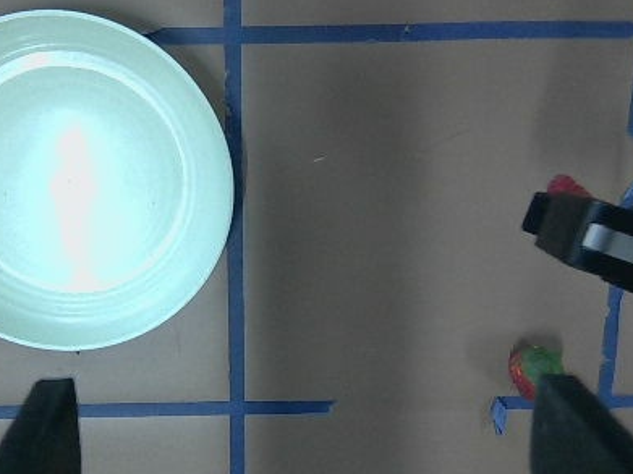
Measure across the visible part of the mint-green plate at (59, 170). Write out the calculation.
Real size ≈ 19.7 cm
Edge pixels: (16, 13), (99, 346)
Size in pixels = √((99 − 16)² + (346 − 13)²) = 343 px
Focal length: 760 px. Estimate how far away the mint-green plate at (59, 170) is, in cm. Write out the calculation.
Depth = focal length × real size ÷ size in pixels = 760 × 19.7 ÷ 343 = 43.7 cm
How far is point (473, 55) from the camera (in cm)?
43.8
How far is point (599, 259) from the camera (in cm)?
29.0
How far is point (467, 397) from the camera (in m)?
0.493
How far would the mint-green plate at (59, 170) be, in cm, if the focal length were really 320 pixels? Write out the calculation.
Depth = focal length × real size ÷ size in pixels = 320 × 19.7 ÷ 343 = 18.4 cm
